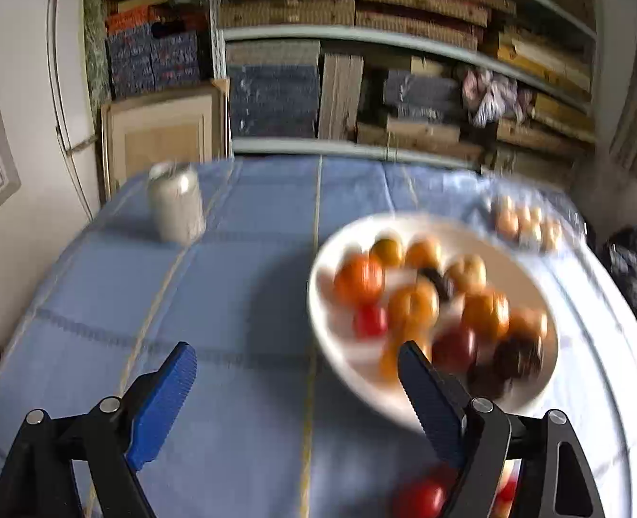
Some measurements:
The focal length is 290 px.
- If I'm looking through this camera, how far away is the point at 526,388, in meters? Answer in a sentence.
- The estimated depth of the point at 526,388 from the camera is 0.187 meters.
- which one closer to camera, the drink can located at 176,208 or the red fruit located at 421,502? Answer in a sentence.
- Of the drink can located at 176,208 and the red fruit located at 421,502, the lower depth value goes to the red fruit.
- What is the depth value of the white plate located at 325,274, in meters? Answer in a sentence.
- The photo places the white plate located at 325,274 at a depth of 0.270 meters.
- Report the depth value at the point at 92,270. Measure in meters. Answer in a sentence.
- The camera is separated from the point at 92,270 by 0.283 meters.
- distance from the point at 92,270 to the point at 496,367, in meters? Answer in a sentence.
- Going straight from the point at 92,270 to the point at 496,367 covers 0.435 meters.
